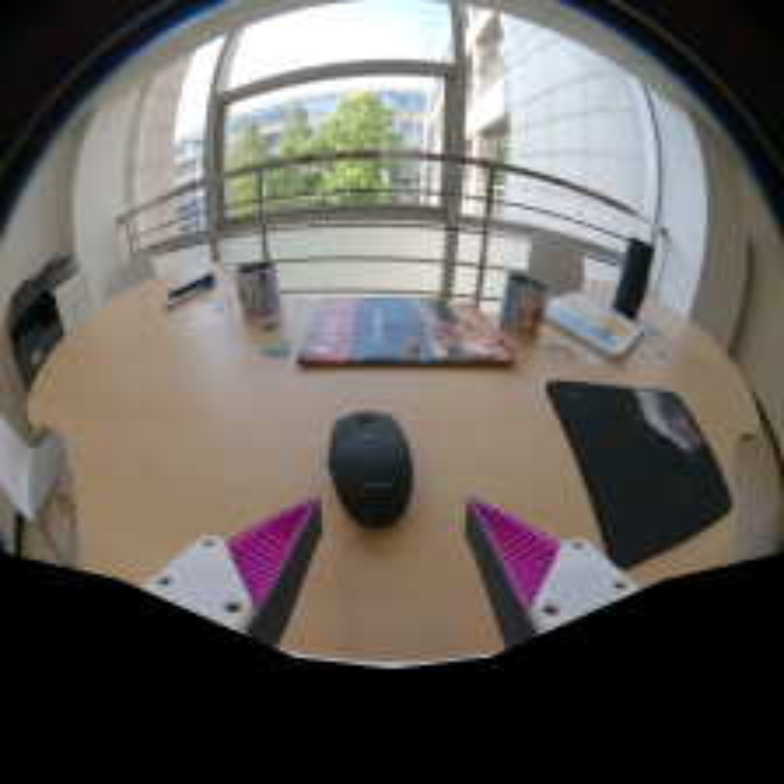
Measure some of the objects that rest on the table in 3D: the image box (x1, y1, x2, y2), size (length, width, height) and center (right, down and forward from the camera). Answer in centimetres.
- black computer mouse: [329, 413, 413, 528], [9.5, 5.9, 3.6], [-1.6, 5.9, 23.2] cm

